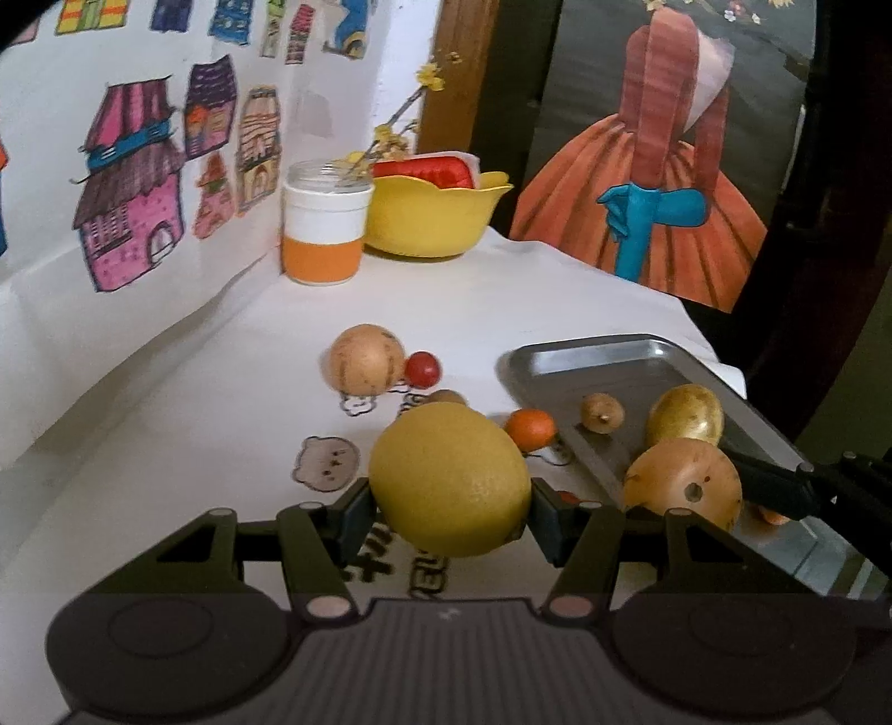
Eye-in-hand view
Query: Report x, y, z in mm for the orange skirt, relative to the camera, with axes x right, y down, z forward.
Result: (585, -284, 785)
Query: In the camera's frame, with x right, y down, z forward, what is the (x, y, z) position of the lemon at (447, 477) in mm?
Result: (-1, 27, 122)
